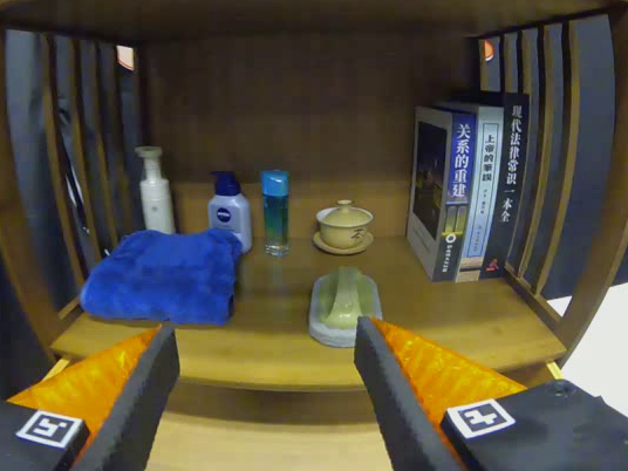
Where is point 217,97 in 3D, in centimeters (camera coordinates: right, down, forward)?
(-15.4, -25.3, 56.6)

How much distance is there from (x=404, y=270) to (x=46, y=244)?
1.07 m

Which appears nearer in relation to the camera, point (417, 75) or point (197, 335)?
point (197, 335)

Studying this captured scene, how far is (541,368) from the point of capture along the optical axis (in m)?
0.34

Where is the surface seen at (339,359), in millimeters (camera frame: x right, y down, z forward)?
(28, 145, 373)

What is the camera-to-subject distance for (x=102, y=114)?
433 mm

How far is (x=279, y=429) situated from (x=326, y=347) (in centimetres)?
13.5

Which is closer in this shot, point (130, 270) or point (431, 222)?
point (130, 270)

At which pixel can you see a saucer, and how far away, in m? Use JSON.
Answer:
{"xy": [343, 246], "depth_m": 0.585}

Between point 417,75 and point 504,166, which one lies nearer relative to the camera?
point 504,166

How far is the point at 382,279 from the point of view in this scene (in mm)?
529

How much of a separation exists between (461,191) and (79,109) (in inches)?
18.97

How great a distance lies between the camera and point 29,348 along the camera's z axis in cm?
94.3

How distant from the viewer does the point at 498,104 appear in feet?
1.30

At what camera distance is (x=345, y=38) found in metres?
0.52

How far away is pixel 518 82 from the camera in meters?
0.41

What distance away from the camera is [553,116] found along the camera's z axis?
0.37m

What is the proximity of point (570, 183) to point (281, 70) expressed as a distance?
0.45 meters

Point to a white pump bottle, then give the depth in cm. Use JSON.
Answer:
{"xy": [156, 191], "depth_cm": 54.5}

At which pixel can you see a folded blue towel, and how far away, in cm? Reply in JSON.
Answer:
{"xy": [164, 278], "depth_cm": 40.7}

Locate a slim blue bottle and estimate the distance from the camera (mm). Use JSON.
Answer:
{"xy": [274, 212], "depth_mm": 575}
